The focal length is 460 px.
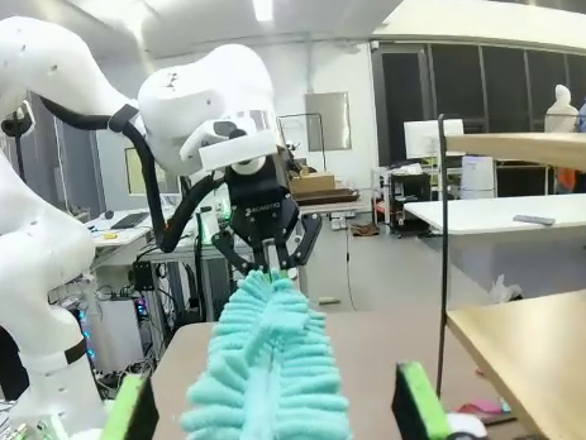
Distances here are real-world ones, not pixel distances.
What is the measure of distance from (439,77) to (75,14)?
15.659ft

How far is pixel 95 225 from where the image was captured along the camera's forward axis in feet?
8.26

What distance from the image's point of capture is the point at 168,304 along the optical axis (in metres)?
2.33

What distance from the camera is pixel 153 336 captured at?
2228 millimetres

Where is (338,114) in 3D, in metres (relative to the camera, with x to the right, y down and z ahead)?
(0.621, -1.420, 5.996)

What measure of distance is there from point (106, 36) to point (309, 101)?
9.085ft

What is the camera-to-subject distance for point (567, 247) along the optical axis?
4214mm

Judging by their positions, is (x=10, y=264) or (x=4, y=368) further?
(x=4, y=368)

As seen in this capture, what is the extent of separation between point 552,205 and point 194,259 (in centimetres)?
166.6

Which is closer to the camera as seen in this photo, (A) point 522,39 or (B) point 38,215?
(B) point 38,215

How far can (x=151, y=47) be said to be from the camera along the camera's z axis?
502.8 centimetres

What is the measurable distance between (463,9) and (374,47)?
1.40m

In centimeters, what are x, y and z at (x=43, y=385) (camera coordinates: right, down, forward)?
(-40.3, 26.6, 62.6)

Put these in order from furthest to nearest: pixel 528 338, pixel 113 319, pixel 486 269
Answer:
pixel 486 269
pixel 113 319
pixel 528 338

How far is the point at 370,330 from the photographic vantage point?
0.79 m

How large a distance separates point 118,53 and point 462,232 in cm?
500.2

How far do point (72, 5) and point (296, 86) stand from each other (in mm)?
3278

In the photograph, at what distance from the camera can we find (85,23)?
376.5 cm

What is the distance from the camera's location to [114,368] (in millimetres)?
2294

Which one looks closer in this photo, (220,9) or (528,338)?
(528,338)

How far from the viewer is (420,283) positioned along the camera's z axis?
3.63 meters

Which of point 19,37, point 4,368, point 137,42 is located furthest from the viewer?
point 137,42

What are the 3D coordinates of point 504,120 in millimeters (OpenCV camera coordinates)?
(3146, -1497, 6174)
